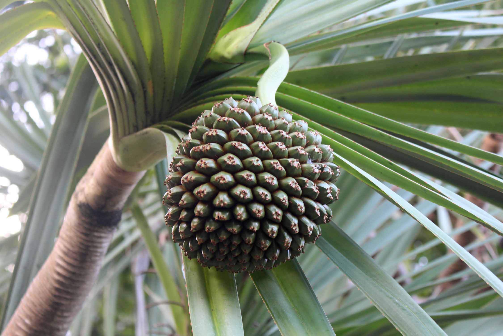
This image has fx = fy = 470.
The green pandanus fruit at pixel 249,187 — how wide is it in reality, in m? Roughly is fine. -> It measures about 0.17 meters.
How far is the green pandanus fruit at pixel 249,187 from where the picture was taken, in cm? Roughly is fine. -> I'd estimate 45 centimeters.
